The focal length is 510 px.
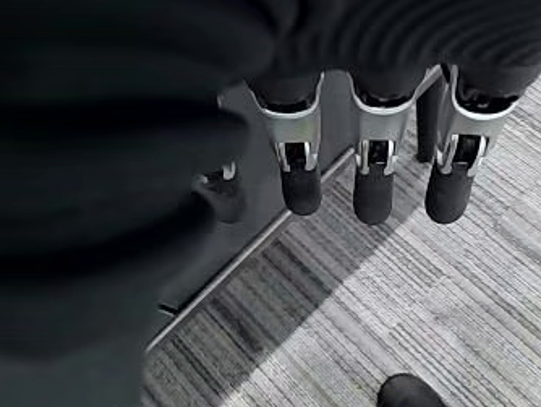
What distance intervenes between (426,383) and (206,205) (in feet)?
1.751

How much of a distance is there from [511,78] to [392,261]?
529mm

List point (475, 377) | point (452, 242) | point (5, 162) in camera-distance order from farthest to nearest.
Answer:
point (452, 242) > point (475, 377) > point (5, 162)

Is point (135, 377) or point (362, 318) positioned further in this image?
point (362, 318)

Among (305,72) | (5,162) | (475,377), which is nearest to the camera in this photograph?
(5,162)

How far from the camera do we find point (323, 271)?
629 millimetres

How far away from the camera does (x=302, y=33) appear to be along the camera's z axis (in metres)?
0.080

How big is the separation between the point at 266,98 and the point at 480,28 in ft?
0.229

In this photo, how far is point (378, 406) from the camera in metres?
0.536

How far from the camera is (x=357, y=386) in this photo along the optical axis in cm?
55.4

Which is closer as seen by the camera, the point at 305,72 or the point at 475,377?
the point at 305,72

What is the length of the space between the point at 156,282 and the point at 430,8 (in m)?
0.056

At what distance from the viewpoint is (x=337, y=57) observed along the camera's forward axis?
8.9 cm

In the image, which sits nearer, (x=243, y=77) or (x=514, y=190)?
(x=243, y=77)

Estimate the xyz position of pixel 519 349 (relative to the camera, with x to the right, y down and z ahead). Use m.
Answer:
(0.277, 0.161, 0.525)

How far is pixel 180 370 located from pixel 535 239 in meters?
0.457

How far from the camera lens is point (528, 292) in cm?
55.0

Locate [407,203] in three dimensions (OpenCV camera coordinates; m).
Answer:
(0.174, 0.000, 0.641)

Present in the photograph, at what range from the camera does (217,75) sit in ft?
0.217

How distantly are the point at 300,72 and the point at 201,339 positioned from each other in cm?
57.6

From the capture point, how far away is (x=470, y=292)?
56.8 cm

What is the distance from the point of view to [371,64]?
89mm

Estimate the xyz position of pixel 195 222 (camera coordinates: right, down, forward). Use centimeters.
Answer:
(-1.0, 0.3, 7.1)
